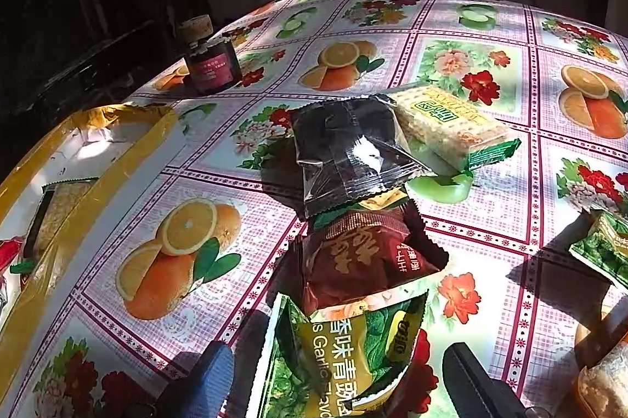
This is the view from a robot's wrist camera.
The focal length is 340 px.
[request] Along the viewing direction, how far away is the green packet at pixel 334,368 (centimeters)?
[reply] 10.7 centimeters
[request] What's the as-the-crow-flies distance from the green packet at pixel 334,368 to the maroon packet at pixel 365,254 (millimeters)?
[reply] 45 millimeters
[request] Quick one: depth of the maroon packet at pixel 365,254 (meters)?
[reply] 0.129 meters
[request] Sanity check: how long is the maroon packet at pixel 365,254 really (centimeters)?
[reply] 5.3 centimeters
